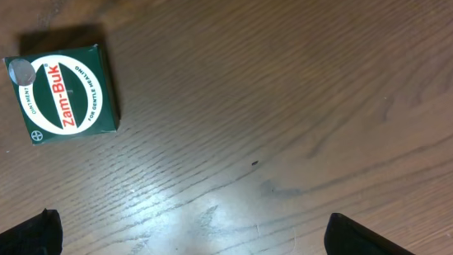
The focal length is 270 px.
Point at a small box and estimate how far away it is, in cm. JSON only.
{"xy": [66, 97], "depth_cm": 18.4}
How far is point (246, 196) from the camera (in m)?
0.26
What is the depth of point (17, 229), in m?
0.07
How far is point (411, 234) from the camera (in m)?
0.31
